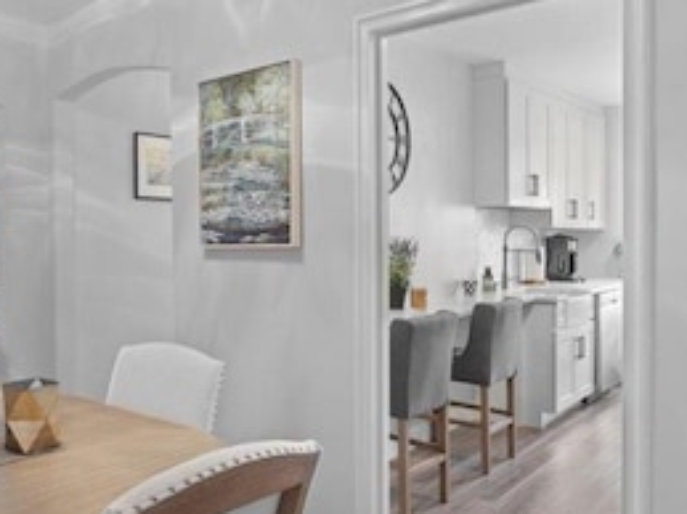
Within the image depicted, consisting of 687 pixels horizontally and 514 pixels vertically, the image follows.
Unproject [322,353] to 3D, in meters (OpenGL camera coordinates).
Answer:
(-0.10, -0.34, -2.62)

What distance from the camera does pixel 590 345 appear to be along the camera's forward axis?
223 inches

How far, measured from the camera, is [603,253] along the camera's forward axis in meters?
6.90

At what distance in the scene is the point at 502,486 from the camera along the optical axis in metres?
3.88

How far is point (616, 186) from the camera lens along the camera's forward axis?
7047 mm

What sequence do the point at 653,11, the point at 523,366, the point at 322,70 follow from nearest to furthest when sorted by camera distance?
the point at 653,11 → the point at 322,70 → the point at 523,366

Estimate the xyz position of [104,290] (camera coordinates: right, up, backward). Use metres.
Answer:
(-1.27, -0.17, -3.65)

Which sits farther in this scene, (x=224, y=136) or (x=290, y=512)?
(x=224, y=136)

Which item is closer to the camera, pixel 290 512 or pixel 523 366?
pixel 290 512

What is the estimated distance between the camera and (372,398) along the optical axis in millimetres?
2534

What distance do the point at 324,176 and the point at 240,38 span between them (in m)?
0.68

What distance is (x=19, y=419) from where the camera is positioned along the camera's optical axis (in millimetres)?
1633

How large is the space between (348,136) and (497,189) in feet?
9.33

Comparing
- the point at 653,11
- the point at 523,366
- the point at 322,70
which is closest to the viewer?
the point at 653,11

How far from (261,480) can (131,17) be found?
264 cm

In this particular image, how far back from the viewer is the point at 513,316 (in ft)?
13.4

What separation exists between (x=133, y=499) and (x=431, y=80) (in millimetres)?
4202

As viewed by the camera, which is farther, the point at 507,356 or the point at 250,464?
the point at 507,356

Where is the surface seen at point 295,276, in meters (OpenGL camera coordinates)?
(-0.20, -0.07, -2.69)

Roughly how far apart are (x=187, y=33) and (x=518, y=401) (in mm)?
3227

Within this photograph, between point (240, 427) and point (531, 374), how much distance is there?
2670 mm

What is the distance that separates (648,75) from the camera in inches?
78.0

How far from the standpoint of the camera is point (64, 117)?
3.58m
